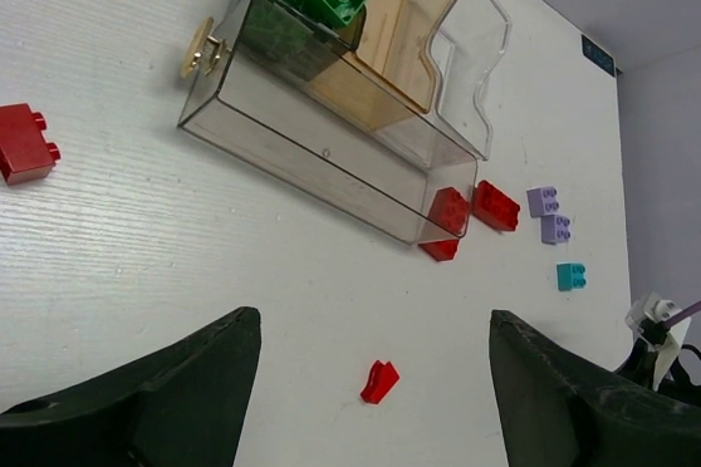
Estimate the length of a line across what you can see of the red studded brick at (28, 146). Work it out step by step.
True size ≈ 3.9 cm
Endpoints: (28, 104), (28, 181)
Size in the image = 181 - 104 = 77 px
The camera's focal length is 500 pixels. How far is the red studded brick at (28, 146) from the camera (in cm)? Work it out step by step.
Distance from the camera = focal length × true size / size in the image = 500 × 3.9 / 77 = 25.3 cm
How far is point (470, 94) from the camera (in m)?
0.48
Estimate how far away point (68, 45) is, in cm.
28.3
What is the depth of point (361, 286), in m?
0.41
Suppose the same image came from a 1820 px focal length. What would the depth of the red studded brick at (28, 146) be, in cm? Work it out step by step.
Distance from the camera = focal length × true size / size in the image = 1820 × 3.9 / 77 = 92.2 cm
